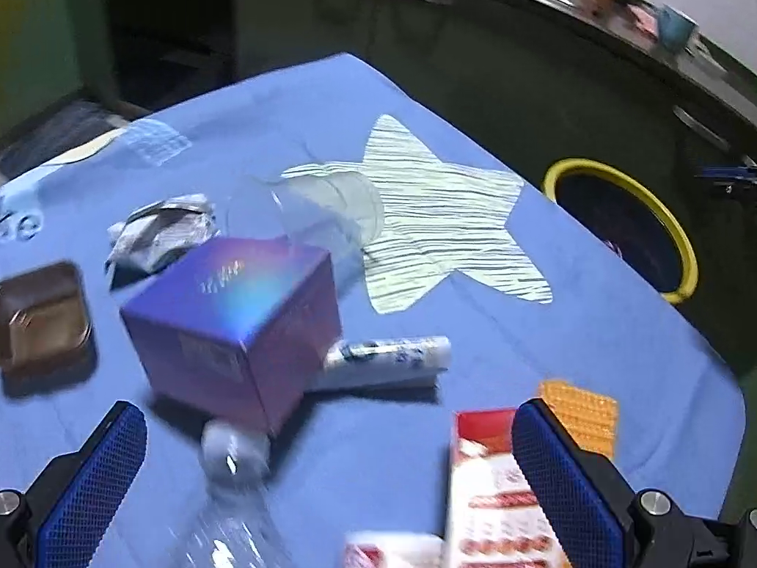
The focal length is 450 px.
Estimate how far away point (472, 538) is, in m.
0.174
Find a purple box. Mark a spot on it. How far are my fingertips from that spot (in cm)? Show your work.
Where the fingertips would meet: pixel (321, 403), depth ≈ 13.1 cm
Purple box: pixel (240, 329), depth ≈ 17.5 cm
Ahead = object depth − fingertip depth = 17.5 − 13.1 = 4.4 cm
Right of the fingertips ≈ -3.2 cm
Down from the fingertips ≈ -1.8 cm
Total distance = √(ahead² + right² + down²) = √(4.4² + (-3.2)² + (-1.8)²) = 5.7 cm
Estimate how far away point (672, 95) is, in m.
0.608
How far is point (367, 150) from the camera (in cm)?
39.4
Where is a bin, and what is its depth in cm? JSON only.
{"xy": [621, 219], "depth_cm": 54.3}
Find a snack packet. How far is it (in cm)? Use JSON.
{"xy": [496, 534], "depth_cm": 17.2}
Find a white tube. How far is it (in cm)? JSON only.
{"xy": [386, 358], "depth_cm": 23.8}
